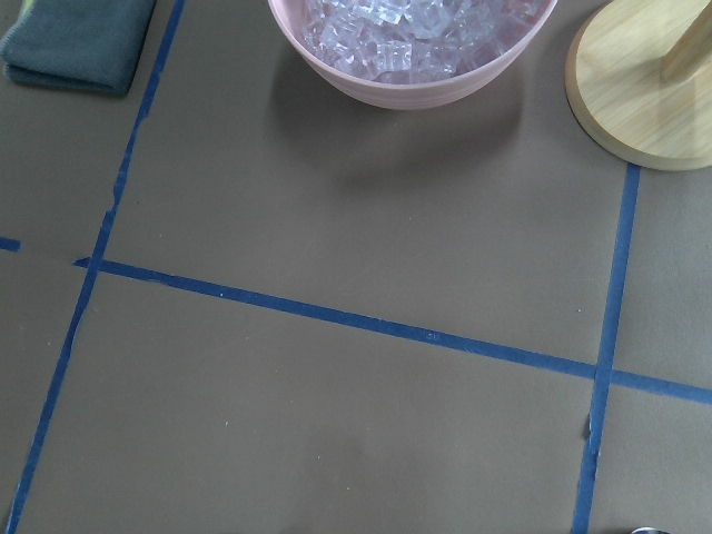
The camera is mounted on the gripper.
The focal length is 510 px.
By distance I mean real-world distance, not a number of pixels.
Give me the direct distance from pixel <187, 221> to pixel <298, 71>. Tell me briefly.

The distance of pixel <187, 221> from pixel <298, 71> is about 156 mm.

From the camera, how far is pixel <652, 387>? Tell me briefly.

Pixel <652, 387> sits 355 mm from the camera.

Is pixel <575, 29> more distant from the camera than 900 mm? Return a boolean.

False

